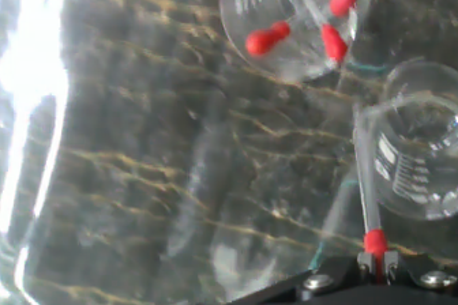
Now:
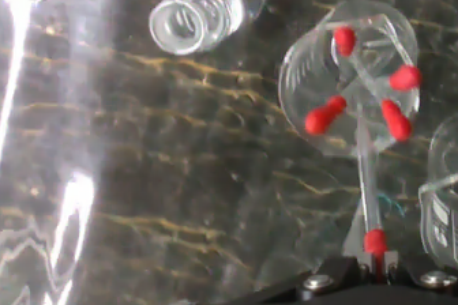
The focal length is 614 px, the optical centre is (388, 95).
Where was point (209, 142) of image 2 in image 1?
[167, 78]
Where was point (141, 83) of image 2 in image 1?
[102, 15]
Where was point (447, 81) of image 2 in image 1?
[400, 24]
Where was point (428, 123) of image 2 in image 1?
[381, 67]
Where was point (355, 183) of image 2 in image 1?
[310, 127]
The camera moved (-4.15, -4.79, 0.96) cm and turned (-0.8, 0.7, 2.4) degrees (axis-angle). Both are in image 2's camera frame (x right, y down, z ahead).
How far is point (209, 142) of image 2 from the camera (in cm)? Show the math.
In image 1: (167, 78)
Lens distortion: small
Corrected for the turn = (167, 78) rotated by (0.8, -0.7, -2.4) degrees = (158, 79)
Shift in y = 79 - 142 = -63 px
Pixels from centre = 79 - 95 = -16 px
Depth = (focal length * move down - pixels from centre * move ahead) / shift = (614 * (-4.79) - (-16) * 0.96) / (-63) = (-2941.06 - (-15.36)) / (-63) = -2925.7 / (-63) = 46.4 cm
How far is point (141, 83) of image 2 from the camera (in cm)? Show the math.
In image 1: (102, 15)
Lens distortion: small
Corrected for the turn = (102, 15) rotated by (0.8, -0.7, -2.4) degrees = (89, 18)
Shift in y = 18 - 83 = -65 px
Pixels from centre = 18 - 95 = -77 px
Depth = (focal length * move down - pixels from centre * move ahead) / shift = (614 * (-4.79) - (-77) * 0.96) / (-65) = (-2941.06 - (-73.92)) / (-65) = -2867.14 / (-65) = 44.1 cm
